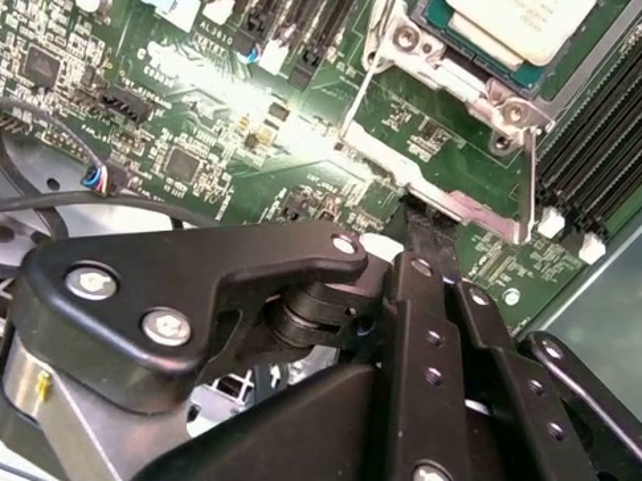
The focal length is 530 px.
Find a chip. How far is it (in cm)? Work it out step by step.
Position in the image: (40, 68)
Endpoints: (26, 61), (58, 77)
Size in pixels = sqrt((58 - 26)^2 + (77 - 61)^2) = 36 px
Real size: about 1.2 cm
Depth = focal length * real size / size in pixels = 530 * 1.2 / 36 = 17.7 cm
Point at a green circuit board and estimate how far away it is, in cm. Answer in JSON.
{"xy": [240, 146], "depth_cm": 20.2}
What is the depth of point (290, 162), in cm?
20.4
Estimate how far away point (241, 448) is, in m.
0.063
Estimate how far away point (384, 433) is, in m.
0.070
